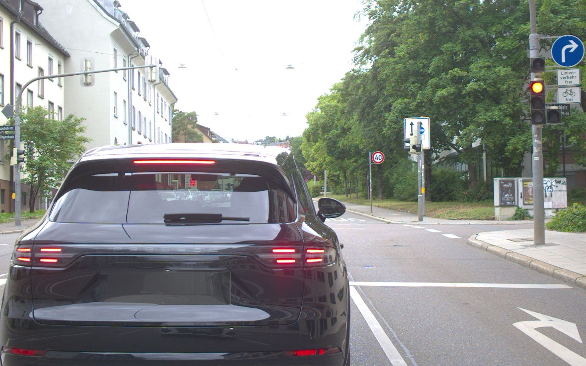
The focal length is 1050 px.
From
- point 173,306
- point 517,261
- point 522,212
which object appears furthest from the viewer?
point 522,212

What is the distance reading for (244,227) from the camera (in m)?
5.47

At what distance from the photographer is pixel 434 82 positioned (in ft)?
145

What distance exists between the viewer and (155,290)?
5329mm

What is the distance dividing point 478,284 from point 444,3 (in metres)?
30.2

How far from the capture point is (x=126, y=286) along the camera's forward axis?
5.34m

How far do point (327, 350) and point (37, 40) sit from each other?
182 ft

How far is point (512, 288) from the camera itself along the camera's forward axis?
45.5ft

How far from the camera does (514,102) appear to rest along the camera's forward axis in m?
40.6

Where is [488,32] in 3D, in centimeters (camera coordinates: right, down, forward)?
(779, -577, 4123)

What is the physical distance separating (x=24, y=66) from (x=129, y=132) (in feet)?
57.0

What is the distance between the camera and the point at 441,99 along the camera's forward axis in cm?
4260

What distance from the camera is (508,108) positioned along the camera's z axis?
40.3m

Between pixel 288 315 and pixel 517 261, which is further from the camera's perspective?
pixel 517 261

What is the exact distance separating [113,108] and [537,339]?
2393 inches

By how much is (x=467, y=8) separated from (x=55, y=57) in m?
30.6

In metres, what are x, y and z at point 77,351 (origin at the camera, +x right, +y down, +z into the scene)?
(-1.08, 0.87, 5.33)

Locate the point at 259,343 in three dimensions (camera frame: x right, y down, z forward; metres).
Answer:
(-0.16, 0.83, 5.29)

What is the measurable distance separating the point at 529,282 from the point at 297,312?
995 centimetres

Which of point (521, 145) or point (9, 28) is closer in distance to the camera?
point (521, 145)

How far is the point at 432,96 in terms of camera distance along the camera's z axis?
42861 millimetres

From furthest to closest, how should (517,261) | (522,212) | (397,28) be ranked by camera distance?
(397,28), (522,212), (517,261)

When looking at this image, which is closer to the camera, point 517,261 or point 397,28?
point 517,261
